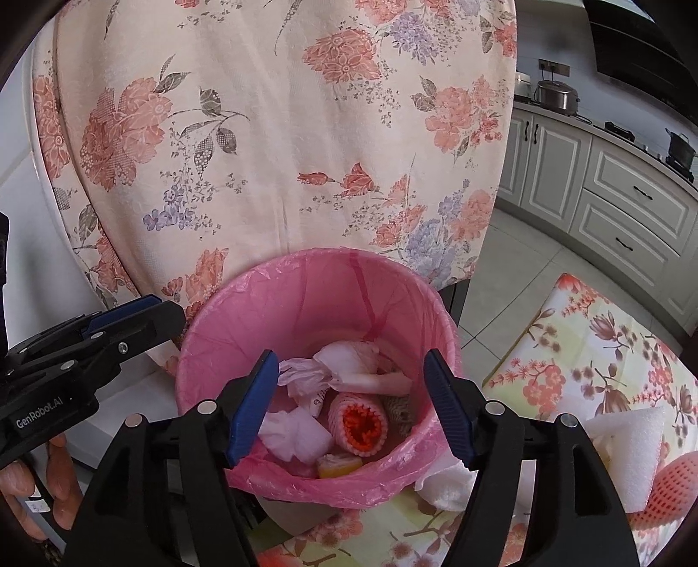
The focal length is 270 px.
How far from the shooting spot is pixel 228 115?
0.20 meters

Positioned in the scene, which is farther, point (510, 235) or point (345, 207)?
point (510, 235)

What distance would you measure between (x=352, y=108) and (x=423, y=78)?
0.14 meters

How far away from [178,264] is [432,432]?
0.825ft

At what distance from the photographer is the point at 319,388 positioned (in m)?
0.34

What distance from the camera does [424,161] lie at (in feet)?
1.17

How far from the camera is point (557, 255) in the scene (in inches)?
49.09

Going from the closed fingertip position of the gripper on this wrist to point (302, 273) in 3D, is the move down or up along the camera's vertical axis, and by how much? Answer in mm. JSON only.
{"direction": "up", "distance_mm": 53}

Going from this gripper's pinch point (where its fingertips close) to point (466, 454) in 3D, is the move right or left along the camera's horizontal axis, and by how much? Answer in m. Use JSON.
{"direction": "right", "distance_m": 0.034}

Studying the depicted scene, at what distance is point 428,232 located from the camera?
0.44m

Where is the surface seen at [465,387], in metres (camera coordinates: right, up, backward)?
(0.041, -0.036, -0.085)

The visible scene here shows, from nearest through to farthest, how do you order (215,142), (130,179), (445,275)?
(130,179) → (215,142) → (445,275)

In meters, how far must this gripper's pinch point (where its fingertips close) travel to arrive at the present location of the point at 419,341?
0.15

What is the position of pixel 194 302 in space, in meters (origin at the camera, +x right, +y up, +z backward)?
(-0.161, -0.015, -0.245)

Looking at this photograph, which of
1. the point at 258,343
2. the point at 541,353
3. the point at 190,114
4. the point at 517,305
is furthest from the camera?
the point at 517,305

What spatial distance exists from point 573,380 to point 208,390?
1.246 feet

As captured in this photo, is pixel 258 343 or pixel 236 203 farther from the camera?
pixel 258 343

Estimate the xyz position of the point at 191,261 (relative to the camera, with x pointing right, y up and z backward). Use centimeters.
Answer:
(-15.7, 2.7, -23.1)

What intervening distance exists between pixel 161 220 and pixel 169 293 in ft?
0.24

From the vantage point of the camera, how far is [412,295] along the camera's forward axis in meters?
0.25

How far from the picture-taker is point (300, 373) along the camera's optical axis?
32.9cm

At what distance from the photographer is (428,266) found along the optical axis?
1.613 ft

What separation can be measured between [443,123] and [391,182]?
0.462ft

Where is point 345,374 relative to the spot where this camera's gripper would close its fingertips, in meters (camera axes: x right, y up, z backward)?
(-0.008, -0.068, -0.188)

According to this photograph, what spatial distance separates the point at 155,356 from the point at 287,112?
28.6cm

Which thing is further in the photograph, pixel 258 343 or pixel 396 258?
pixel 396 258

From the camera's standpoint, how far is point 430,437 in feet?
0.46
